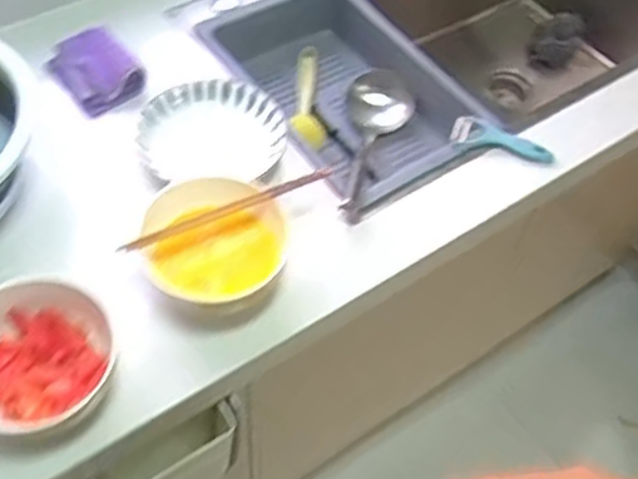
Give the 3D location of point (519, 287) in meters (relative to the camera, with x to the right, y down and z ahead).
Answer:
(0.512, 0.123, 1.949)

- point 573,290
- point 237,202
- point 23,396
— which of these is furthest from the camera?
point 573,290

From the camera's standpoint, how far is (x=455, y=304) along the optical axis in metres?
1.959

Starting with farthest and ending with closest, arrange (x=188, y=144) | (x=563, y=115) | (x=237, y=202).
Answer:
1. (x=563, y=115)
2. (x=188, y=144)
3. (x=237, y=202)

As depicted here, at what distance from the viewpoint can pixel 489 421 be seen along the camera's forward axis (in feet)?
6.758

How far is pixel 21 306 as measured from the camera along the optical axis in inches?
30.07

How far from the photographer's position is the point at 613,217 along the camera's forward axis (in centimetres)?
189.0

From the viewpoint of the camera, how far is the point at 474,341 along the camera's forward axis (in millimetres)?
1976

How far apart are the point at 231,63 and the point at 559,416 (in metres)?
1.398

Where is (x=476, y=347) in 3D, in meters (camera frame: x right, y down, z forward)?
(0.411, 0.282, 1.991)

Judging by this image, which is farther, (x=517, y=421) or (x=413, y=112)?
(x=517, y=421)

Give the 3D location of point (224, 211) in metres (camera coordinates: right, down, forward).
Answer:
(-0.097, -0.029, 0.788)

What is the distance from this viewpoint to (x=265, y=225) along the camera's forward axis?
0.793m

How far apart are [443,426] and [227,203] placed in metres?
1.517

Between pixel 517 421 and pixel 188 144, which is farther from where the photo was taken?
pixel 517 421

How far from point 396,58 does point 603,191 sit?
99.3cm

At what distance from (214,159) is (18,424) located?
1.207ft

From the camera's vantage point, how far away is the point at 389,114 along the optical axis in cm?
105.5

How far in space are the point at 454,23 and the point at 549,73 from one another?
29.8 cm

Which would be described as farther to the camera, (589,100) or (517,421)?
(517,421)

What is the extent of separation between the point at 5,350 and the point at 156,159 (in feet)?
0.899

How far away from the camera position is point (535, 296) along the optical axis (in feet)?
6.454

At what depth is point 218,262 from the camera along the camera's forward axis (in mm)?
784
